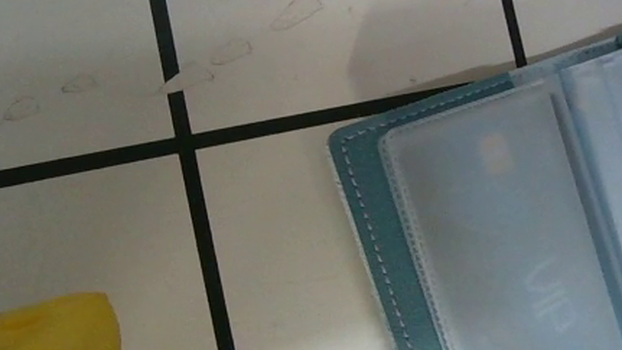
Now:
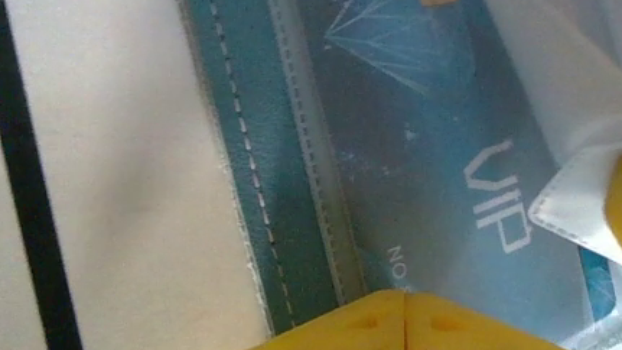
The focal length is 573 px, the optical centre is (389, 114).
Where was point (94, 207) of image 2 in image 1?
[251, 323]
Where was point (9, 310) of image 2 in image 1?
out of view
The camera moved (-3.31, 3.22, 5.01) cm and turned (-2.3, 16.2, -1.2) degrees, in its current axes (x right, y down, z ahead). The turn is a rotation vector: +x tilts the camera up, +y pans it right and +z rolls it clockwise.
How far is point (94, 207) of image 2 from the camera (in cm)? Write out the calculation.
Match in image 1: (251, 323)
Lens distortion: small
Without the rotation = (251, 323) rotated by (2.3, -16.2, 1.2) degrees = (60, 315)
Parallax in y = 315 − 207 = 108 px
Pixels from centre = 315 − 114 = 201 px
Depth = (focal length × move down − pixels from centre × move ahead) ÷ parallax = (573 × 3.22 − 201 × 5.01) ÷ 108 = (1845.06 − 1007.01) ÷ 108 = 838.05 ÷ 108 = 7.8 cm
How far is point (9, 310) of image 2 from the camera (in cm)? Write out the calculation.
Match in image 1: out of view, so can't triangulate
Depth ≈ 7.1 cm
